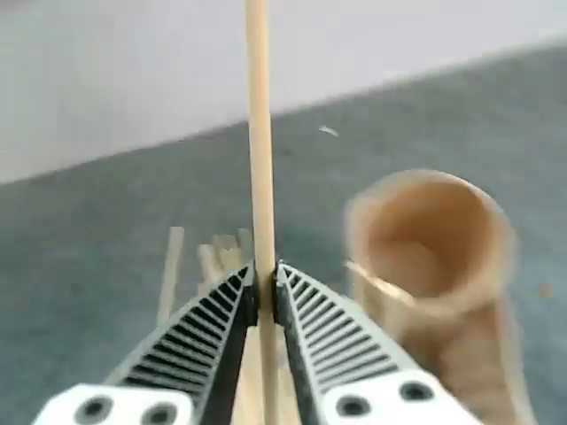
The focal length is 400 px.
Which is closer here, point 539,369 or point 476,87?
point 539,369

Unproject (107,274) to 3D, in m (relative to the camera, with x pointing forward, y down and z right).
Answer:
(0.431, 0.072, -0.179)

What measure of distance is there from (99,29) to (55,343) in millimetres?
322

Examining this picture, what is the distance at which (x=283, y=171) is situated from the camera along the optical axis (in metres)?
0.479

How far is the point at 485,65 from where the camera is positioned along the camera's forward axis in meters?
0.529

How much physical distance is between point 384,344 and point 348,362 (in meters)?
0.010

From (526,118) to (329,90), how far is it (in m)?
0.240

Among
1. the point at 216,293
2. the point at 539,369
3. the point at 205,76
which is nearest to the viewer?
the point at 216,293

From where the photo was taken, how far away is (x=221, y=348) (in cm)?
9.4

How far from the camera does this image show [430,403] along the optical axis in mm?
72

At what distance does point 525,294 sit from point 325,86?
0.332 m

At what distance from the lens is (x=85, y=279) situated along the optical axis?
1.407ft

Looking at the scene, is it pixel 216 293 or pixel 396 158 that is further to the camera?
pixel 396 158

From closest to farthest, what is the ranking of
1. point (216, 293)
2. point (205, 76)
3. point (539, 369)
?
point (216, 293)
point (539, 369)
point (205, 76)

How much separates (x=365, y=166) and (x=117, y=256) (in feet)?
0.973

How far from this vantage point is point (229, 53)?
46.8 cm

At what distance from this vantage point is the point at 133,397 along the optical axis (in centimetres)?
7.3

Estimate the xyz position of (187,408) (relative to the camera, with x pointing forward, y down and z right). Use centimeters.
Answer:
(7.1, 3.5, -1.6)

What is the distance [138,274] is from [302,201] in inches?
7.67

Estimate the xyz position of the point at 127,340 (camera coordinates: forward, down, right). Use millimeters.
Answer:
(395, 130, -145)

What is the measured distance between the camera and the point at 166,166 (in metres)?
0.501

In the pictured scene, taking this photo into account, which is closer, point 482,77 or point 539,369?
point 539,369

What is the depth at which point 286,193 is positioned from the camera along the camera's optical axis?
463 mm
